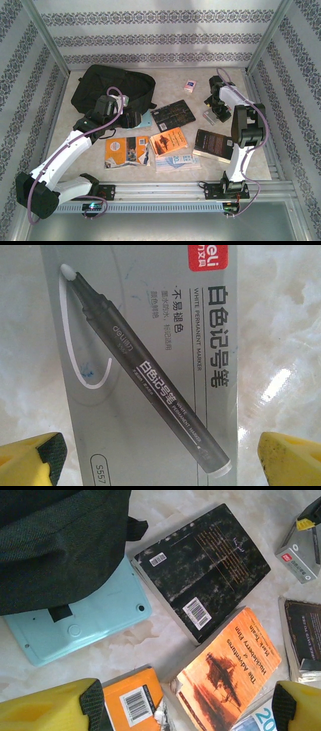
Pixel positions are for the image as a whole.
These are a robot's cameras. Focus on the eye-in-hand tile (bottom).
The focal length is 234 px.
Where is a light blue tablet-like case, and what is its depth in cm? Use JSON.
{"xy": [83, 617], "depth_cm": 24.3}
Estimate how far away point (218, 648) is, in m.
0.31
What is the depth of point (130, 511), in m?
0.34
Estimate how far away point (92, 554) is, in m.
0.21
